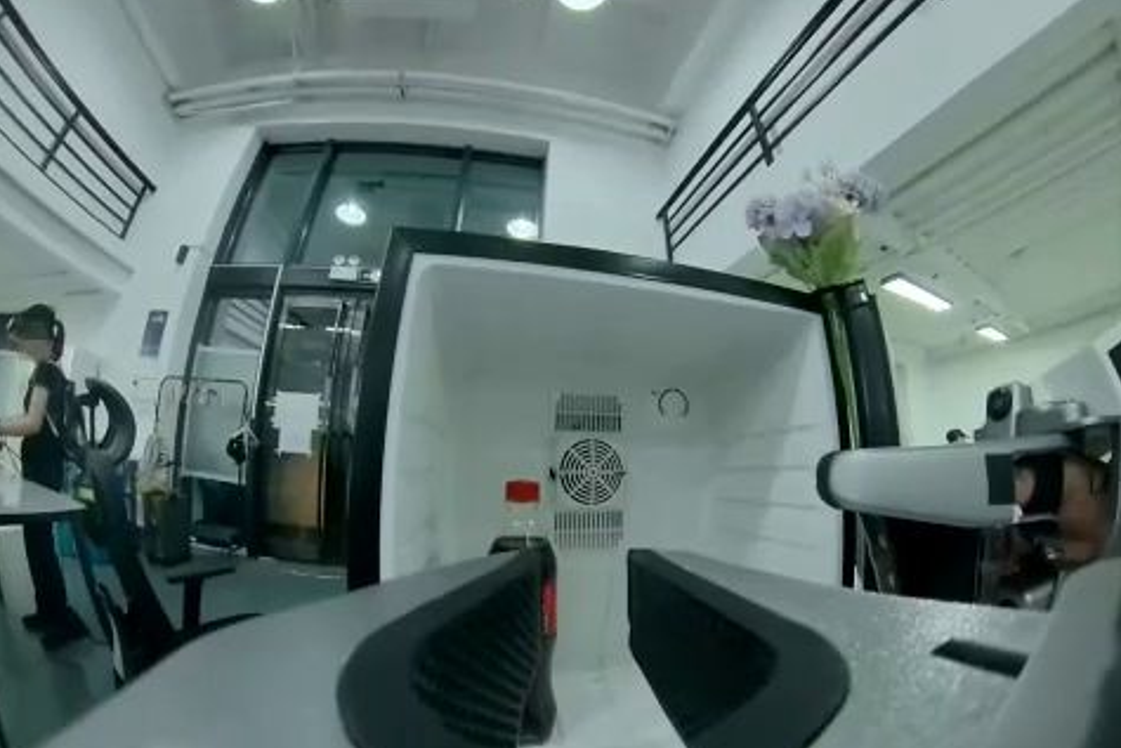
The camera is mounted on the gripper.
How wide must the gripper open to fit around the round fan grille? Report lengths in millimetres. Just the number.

82

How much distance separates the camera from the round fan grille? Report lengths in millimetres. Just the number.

434

